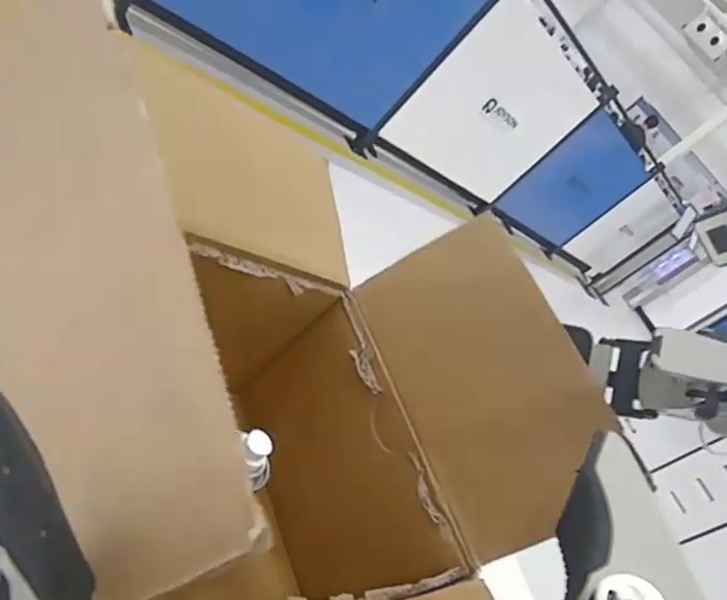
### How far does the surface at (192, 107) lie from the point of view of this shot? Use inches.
15.9 in

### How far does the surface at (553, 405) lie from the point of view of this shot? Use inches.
14.7 in

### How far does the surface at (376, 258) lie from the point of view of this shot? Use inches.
101.7 in

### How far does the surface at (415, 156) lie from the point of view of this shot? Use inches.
137.4 in

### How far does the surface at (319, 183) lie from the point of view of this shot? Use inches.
19.5 in

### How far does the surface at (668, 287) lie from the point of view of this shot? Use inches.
227.1 in

